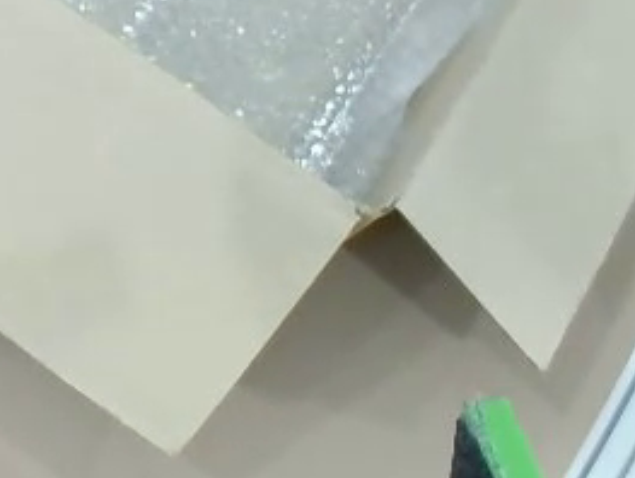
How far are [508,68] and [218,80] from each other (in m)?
0.15

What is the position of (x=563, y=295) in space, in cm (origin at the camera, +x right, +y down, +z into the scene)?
(11.2, 2.6, 38.8)

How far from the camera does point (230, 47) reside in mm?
431

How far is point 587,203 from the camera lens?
393 mm

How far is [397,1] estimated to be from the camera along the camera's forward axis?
0.46m

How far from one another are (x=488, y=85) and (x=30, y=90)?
0.601 feet

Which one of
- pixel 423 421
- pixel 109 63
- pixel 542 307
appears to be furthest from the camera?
pixel 423 421

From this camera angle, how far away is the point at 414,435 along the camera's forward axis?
0.43 metres

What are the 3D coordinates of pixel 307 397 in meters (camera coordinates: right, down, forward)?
(-0.004, 0.076, 0.419)

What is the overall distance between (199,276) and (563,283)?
0.17 meters

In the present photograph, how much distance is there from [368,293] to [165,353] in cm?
12.7

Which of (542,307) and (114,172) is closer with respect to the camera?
(114,172)

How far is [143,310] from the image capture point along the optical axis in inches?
13.38

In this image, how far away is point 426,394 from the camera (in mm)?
433

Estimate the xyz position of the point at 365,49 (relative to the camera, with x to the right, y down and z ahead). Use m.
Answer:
(0.026, -0.098, 0.448)

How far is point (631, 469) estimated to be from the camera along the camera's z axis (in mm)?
610

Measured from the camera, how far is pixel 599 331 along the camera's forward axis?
46.3 centimetres

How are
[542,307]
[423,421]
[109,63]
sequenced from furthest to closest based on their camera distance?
[423,421] > [542,307] > [109,63]

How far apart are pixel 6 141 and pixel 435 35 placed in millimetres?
218

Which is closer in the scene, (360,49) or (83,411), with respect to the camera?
(83,411)

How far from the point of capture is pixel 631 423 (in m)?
0.62

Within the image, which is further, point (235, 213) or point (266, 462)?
point (266, 462)
